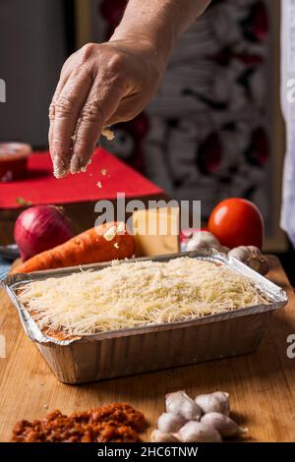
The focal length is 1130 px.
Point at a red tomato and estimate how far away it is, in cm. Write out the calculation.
Position in the image: (237, 223)
Edges: (211, 212), (264, 234)
Size in pixels = √((264 - 211)² + (234 - 212)²) = 57 px
Actual size ≈ 6.4 cm
Distance from the camera = focal length · actual size / size in pixels = 1130 · 6.4 / 57 = 126.9 cm
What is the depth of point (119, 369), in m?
0.98
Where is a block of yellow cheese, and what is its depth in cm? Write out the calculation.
Position in the image: (156, 231)
Edges: (143, 256), (169, 207)
Size in pixels = √((169 - 143)² + (256 - 207)²) = 55 px
Actual size ≈ 6.0 cm
Distance from the camera = focal length · actual size / size in pixels = 1130 · 6.0 / 55 = 123.3 cm
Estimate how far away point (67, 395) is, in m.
0.96
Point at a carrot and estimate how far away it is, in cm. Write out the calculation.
Position in the image: (83, 251)
Edges: (12, 271), (133, 238)
Size in pixels = √((133 - 12)² + (271 - 238)²) = 125 px
Actual size ≈ 13.5 cm
Distance from the camera = focal length · actual size / size in pixels = 1130 · 13.5 / 125 = 122.0 cm
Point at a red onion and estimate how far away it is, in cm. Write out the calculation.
Position in the image: (41, 230)
Edges: (16, 242), (66, 217)
Size in pixels = √((66 - 16)² + (242 - 217)²) = 56 px
Actual size ≈ 6.2 cm
Distance from the camera = focal length · actual size / size in pixels = 1130 · 6.2 / 56 = 125.1 cm
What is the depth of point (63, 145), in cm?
99.1
